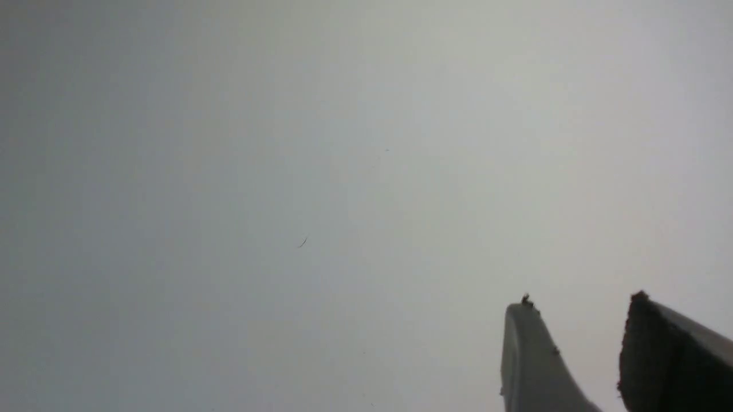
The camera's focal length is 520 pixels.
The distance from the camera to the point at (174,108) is 80.6 cm.
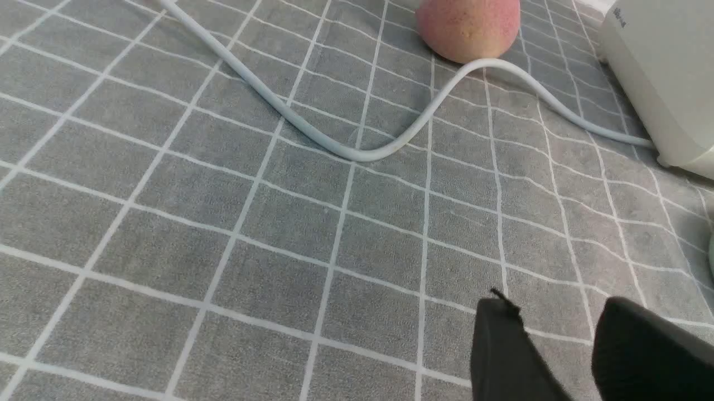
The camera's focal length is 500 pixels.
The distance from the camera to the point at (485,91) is 40.5 cm.
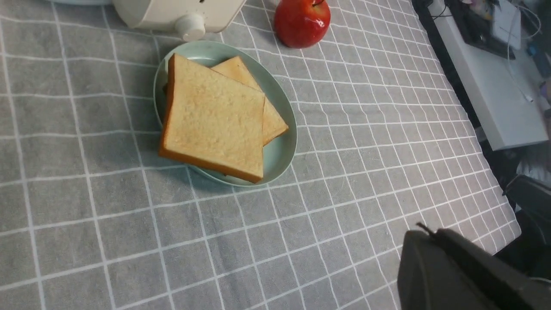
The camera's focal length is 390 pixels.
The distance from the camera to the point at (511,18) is 106.3 cm.
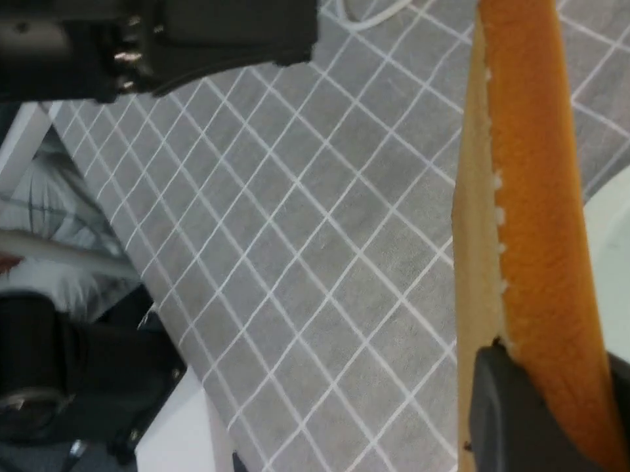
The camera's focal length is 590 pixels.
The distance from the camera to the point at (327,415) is 41.5 cm.
